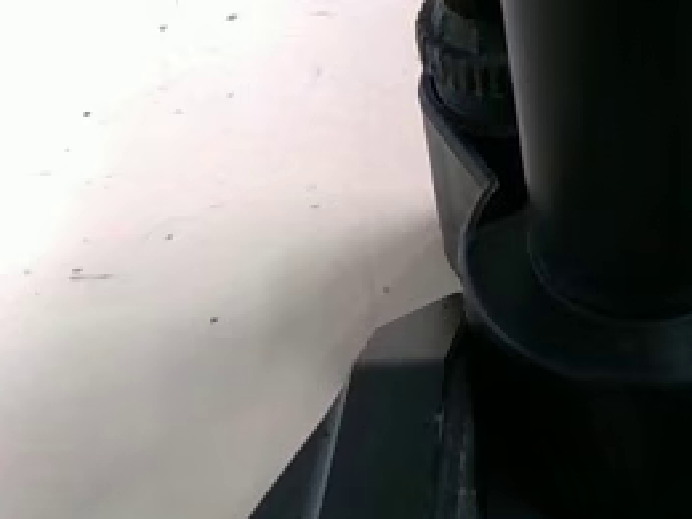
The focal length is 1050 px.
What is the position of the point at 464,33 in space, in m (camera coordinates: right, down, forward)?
(0.010, -0.018, 0.084)

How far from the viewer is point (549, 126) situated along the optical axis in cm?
6.7

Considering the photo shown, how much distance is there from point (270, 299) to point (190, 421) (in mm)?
15

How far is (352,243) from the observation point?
11.3cm

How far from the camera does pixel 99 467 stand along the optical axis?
101mm

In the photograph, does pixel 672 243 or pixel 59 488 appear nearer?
pixel 672 243

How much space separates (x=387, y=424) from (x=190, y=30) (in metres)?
0.08

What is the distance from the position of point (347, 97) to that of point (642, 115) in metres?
0.07

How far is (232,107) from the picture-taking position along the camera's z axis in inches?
5.11

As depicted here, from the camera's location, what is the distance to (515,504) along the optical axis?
0.09 meters

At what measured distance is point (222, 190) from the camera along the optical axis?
121 mm

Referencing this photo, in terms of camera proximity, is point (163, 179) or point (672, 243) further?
point (163, 179)

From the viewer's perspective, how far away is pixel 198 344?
108 millimetres

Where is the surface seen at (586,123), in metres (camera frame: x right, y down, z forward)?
(0.015, -0.008, 0.064)

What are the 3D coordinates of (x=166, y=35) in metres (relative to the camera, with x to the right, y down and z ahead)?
(-0.023, -0.029, 0.142)

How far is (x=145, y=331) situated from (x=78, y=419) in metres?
0.01

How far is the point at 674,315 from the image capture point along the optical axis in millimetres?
73

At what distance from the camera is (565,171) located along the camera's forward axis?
0.07m
